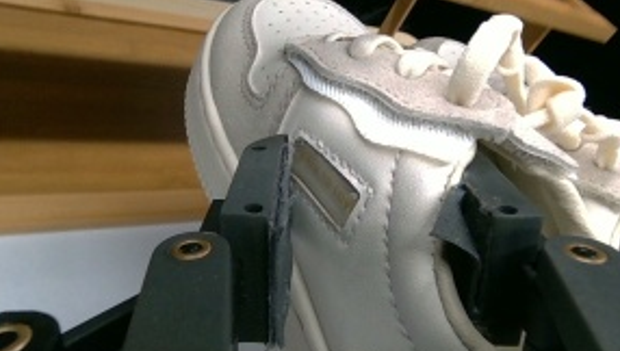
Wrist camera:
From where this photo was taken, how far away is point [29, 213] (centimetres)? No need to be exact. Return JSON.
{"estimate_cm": 26}
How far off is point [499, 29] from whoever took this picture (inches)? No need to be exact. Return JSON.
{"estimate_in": 4}
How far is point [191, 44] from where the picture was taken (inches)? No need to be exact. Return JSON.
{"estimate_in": 17}
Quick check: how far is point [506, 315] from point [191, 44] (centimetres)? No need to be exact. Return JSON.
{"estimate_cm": 40}
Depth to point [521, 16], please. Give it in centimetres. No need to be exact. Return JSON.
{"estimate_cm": 26}
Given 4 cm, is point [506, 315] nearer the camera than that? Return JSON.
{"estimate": false}
